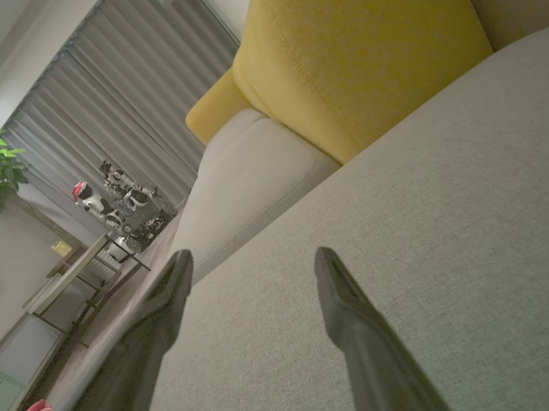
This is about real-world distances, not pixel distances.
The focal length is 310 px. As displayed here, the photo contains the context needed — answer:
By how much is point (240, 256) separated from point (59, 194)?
4.303 meters

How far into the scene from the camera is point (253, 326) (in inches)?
11.83

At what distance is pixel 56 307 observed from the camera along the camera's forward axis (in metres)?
2.406

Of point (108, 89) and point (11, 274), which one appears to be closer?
point (11, 274)

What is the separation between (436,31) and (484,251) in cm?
47.5

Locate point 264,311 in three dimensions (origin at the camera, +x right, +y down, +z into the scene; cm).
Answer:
(-1.0, 11.0, 30.7)

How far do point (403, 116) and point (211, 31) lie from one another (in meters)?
3.491

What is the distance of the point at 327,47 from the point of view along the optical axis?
529 millimetres

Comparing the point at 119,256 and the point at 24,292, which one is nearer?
the point at 24,292

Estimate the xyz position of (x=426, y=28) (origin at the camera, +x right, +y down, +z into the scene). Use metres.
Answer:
(0.245, -0.288, 0.535)

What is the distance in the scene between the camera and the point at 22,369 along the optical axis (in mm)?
1855

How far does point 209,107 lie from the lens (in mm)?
2873

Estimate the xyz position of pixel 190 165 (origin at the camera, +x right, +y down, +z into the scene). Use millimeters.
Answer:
(-1072, -505, 3891)

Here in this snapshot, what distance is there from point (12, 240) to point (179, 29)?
2.866 m

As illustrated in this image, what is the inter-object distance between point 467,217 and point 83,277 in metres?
3.409

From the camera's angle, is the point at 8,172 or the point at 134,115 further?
the point at 134,115

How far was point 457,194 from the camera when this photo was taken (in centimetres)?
26.3

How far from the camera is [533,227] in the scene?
0.658 feet

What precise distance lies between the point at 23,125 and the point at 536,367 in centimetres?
469.0

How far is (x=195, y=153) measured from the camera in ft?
12.641

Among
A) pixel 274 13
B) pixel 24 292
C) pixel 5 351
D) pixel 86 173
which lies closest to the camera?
pixel 274 13

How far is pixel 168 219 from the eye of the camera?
3.452m

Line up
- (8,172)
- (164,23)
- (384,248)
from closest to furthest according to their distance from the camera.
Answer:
1. (384,248)
2. (8,172)
3. (164,23)
